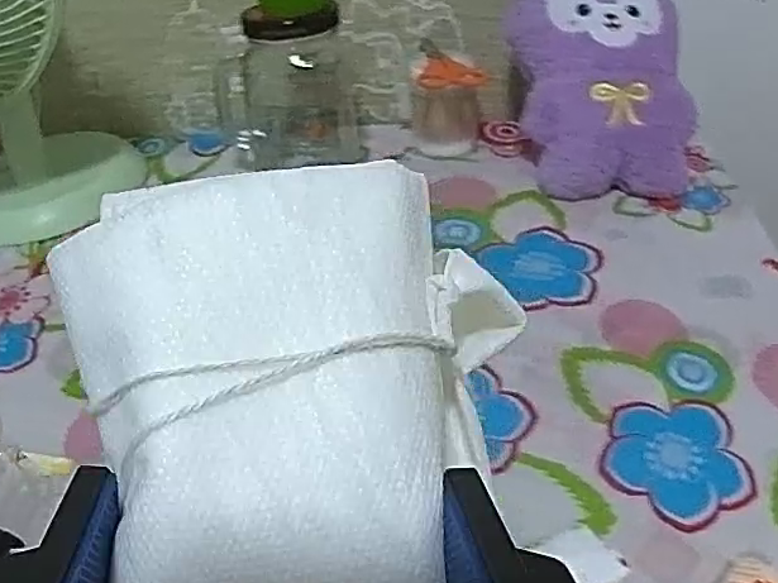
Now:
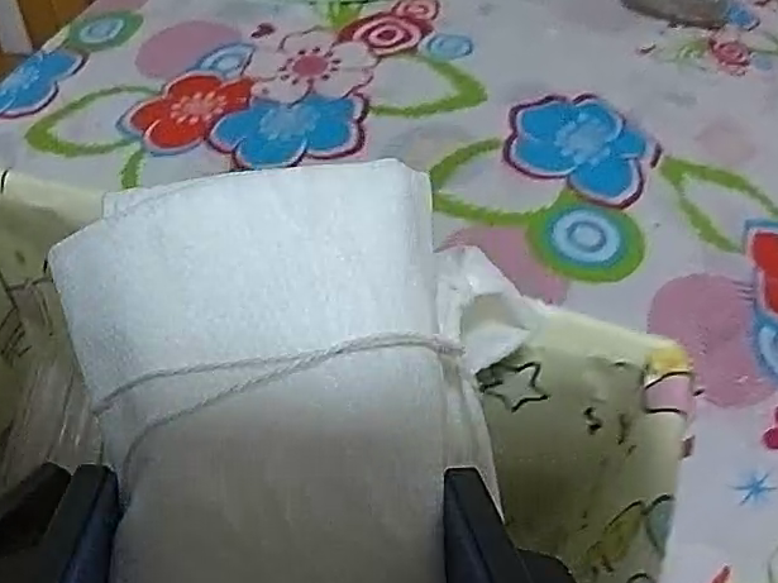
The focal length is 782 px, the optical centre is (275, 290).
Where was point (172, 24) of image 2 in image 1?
out of view
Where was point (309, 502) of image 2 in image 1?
moved
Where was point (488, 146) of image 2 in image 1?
hidden
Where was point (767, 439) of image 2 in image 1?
hidden
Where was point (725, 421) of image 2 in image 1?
hidden
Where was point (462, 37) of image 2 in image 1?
hidden
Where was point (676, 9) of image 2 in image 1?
hidden
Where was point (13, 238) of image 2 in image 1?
out of view
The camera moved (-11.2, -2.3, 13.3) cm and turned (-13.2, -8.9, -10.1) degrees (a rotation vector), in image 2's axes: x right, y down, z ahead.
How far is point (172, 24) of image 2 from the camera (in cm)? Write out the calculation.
Match in image 1: out of view, so can't triangulate
Depth by eye ≈ 45.5 cm
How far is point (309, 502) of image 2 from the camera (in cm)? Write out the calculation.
Match in image 1: it moved, so can't triangulate
Depth by eye ≈ 10.5 cm
